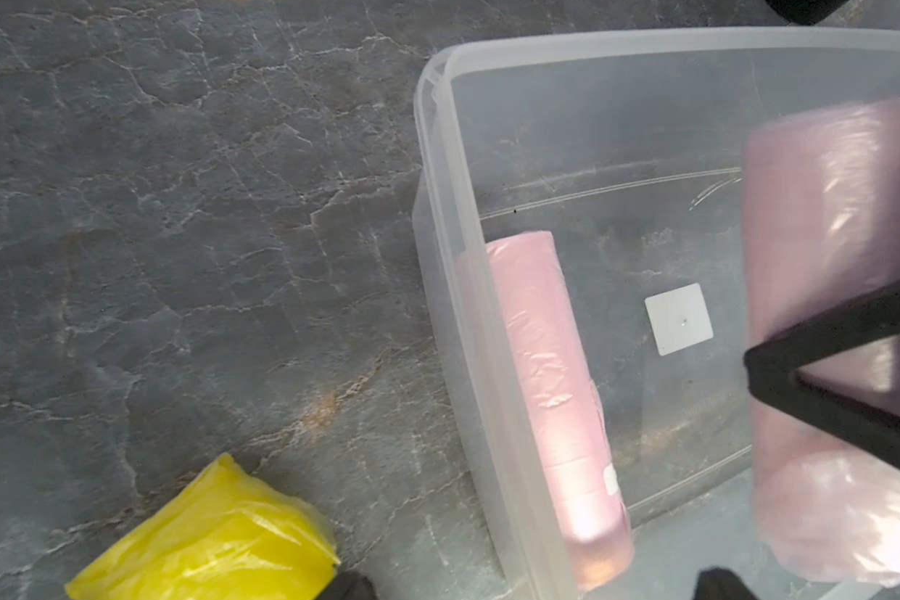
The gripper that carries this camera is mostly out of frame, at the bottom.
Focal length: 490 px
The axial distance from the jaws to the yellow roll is 2.7 cm.
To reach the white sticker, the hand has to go right.
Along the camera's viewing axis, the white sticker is 27.2 cm out.
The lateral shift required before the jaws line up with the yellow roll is 8.6 cm left.
